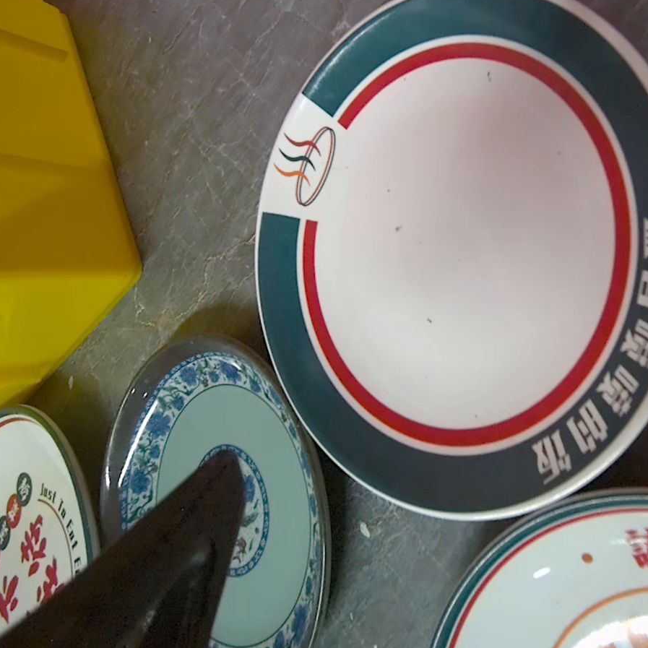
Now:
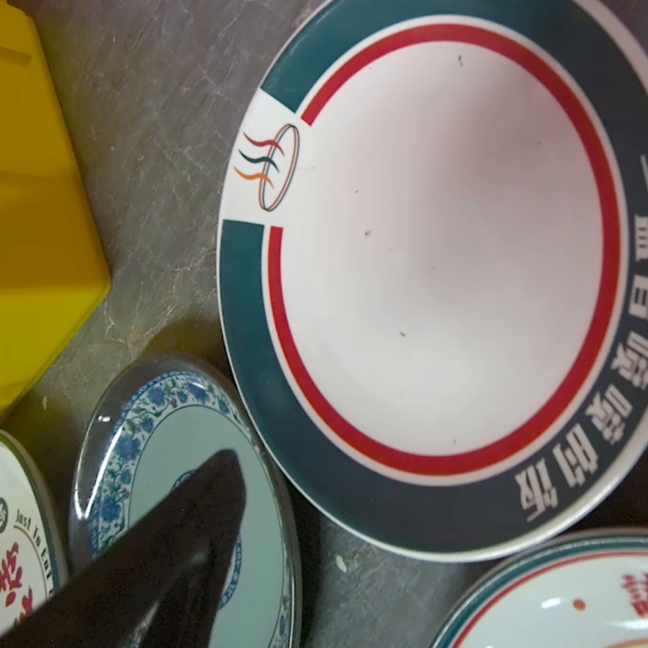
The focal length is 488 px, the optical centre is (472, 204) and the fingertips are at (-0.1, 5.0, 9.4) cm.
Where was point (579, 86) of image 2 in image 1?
[597, 104]
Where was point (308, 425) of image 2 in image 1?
[339, 401]
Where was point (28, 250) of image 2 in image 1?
[69, 235]
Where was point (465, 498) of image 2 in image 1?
[486, 465]
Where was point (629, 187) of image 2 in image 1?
[639, 194]
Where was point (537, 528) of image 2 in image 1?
[551, 490]
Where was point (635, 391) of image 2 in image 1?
[641, 370]
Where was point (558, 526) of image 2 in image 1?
[570, 489]
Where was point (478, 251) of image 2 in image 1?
[499, 247]
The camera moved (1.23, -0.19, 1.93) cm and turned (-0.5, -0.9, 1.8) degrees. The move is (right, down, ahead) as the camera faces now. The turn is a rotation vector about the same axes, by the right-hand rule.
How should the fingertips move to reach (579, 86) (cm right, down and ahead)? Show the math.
In image 1: (597, 104)
Lens distortion: small
Without the rotation = (597, 104) rotated by (0.5, 0.9, -1.8) degrees = (602, 95)
Disparity in x = 602 − 579 = 23 px
Pixels from centre = 602 − 472 = 130 px
Depth = (focal length × move right − pixels from centre × move ahead) ÷ disparity = (488 × 1.23 − 130 × 1.93) ÷ 23 = (600.24 − 250.9) ÷ 23 = 349.34 ÷ 23 = 15.2 cm
Right of the camera ≈ 3.3 cm
Down from the camera ≈ -3.5 cm
Offset = (right, down, depth) − fingertips = (3.3, -3.5, 15.2) − (-0.1, 5.0, 9.4) = (3.4, -8.5, 5.8) cm
Between the fingers? no
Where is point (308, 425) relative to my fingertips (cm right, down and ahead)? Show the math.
In image 1: (339, 401)
Lens distortion: small
Without the rotation = (339, 401) rotated by (0.5, 0.9, -1.8) degrees = (354, 399)
Disparity in x = 354 − 308 = 46 px
Pixels from centre = 354 − 472 = -118 px
Depth = (focal length × move right − pixels from centre × move ahead) ÷ disparity = (488 × 1.23 − (-118) × 1.93) ÷ 46 = (600.24 − (-227.74)) ÷ 46 = 827.98 ÷ 46 = 18.0 cm
Right of the camera ≈ -6.1 cm
Down from the camera ≈ 7.6 cm
Offset = (right, down, depth) − fingertips = (-6.1, 7.6, 18.0) − (-0.1, 5.0, 9.4) = (-6.0, 2.6, 8.6) cm
Between the fingers? no
